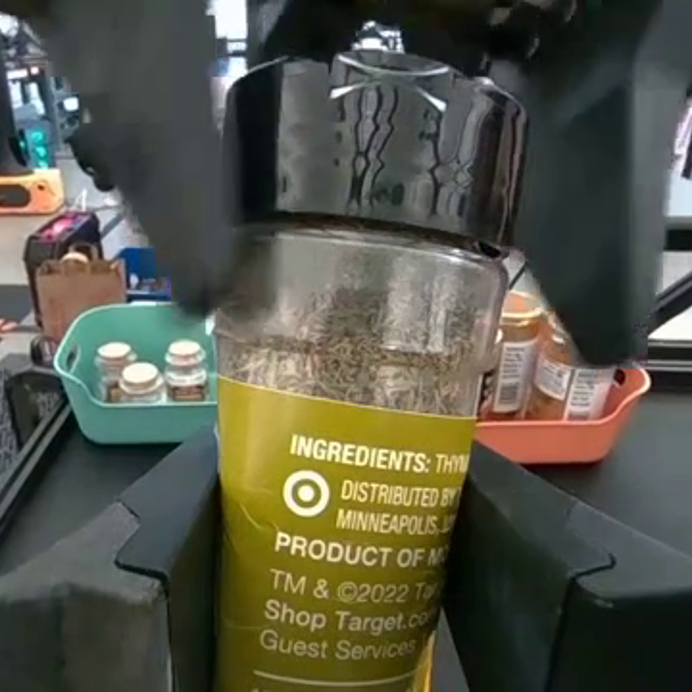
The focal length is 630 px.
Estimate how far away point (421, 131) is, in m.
0.075
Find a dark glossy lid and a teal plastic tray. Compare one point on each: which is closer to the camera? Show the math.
Dark glossy lid: at (375, 137), depth ≈ 7.5 cm
Teal plastic tray: at (150, 325), depth ≈ 62.3 cm
Comparison: 7.5 < 62.3
Closer: dark glossy lid
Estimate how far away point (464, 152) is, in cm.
7.6
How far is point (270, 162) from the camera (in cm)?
7.9
